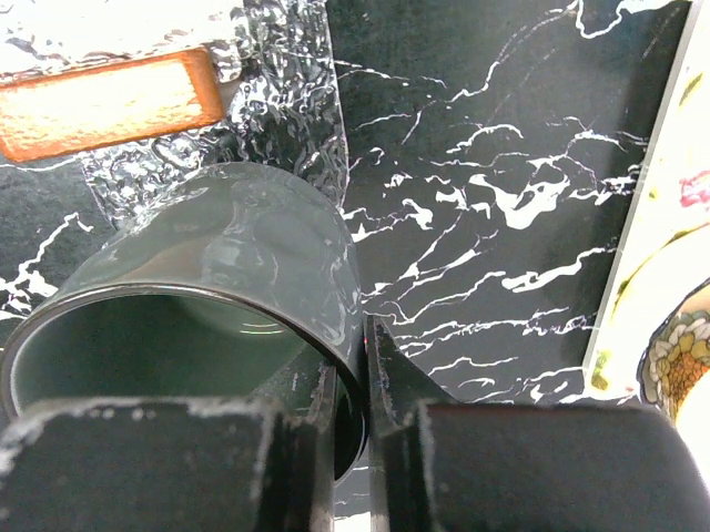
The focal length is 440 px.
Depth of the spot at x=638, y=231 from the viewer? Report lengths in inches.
I'd say 10.2 in.

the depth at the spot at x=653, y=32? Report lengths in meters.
The depth is 0.206 m.

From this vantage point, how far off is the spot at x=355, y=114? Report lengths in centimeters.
It's roughly 20.2 cm from the lens.

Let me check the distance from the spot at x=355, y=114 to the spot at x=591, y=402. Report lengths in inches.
Approximately 11.6 in.

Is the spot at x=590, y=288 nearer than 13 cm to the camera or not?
no

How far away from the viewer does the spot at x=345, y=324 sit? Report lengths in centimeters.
The depth is 11.1 cm.

